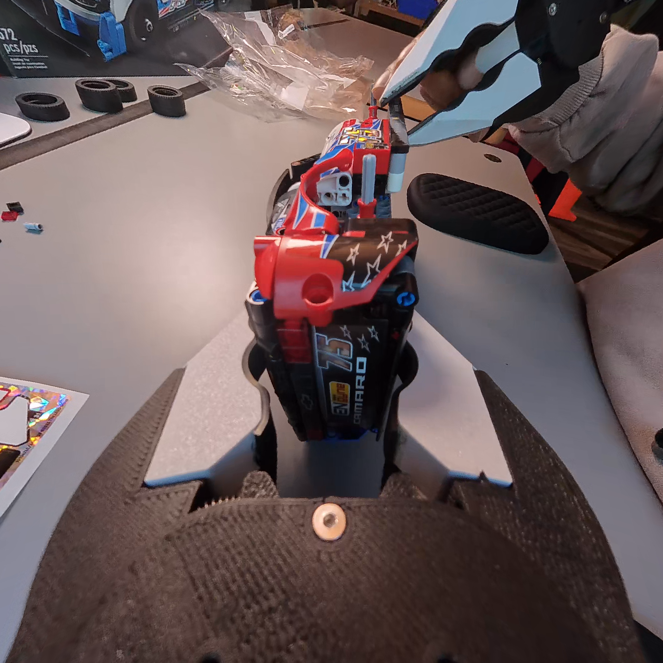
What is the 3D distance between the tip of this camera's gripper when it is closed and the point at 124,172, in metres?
0.292

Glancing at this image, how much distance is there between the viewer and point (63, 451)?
0.138 metres

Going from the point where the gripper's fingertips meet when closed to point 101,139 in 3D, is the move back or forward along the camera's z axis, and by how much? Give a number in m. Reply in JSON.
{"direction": "forward", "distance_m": 0.163}

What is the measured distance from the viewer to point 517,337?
0.252 meters

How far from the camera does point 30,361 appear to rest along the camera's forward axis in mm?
160

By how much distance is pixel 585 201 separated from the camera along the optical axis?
271.1 cm

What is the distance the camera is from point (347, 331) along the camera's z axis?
3.43 inches

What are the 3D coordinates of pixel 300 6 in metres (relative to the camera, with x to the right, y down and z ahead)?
(-0.299, -3.110, 2.661)

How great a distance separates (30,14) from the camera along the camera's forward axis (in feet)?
1.117

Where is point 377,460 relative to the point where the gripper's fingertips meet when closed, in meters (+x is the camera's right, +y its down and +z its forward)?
(0.027, 0.091, 0.012)

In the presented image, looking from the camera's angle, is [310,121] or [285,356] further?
[310,121]

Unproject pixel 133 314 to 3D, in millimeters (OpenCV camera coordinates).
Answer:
(-136, -12, 191)

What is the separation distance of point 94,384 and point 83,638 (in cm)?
15.8

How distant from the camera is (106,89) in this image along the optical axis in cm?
34.4

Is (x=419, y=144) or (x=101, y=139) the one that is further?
(x=101, y=139)

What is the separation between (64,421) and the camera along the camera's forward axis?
0.145 meters

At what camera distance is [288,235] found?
8.2 centimetres

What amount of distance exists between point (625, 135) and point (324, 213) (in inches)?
15.20

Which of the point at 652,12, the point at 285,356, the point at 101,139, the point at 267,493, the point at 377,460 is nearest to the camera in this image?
the point at 267,493

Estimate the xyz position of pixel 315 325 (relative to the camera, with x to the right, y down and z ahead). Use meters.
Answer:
(-0.005, -0.002, 0.083)

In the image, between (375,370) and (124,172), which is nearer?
(375,370)

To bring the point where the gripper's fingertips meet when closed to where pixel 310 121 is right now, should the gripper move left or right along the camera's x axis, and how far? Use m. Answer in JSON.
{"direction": "left", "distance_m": 0.036}

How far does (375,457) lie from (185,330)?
0.150 m

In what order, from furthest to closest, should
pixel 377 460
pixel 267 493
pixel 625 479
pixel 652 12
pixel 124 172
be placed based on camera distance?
pixel 652 12 → pixel 124 172 → pixel 625 479 → pixel 377 460 → pixel 267 493

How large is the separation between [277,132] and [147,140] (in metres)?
0.181

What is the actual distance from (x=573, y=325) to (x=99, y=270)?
0.423 metres

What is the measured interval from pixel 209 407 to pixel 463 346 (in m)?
0.213
